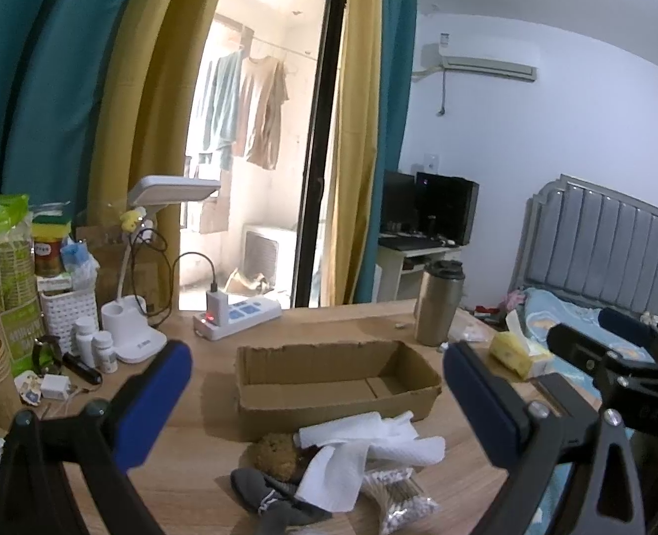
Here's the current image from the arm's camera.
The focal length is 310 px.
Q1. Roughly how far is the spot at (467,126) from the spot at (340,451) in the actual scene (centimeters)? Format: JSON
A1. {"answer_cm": 237.5}

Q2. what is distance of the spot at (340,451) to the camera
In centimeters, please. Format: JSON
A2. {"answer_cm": 26.8}

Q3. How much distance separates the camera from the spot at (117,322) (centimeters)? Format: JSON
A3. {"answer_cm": 39.8}

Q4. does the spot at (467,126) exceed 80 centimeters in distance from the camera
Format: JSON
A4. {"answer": true}

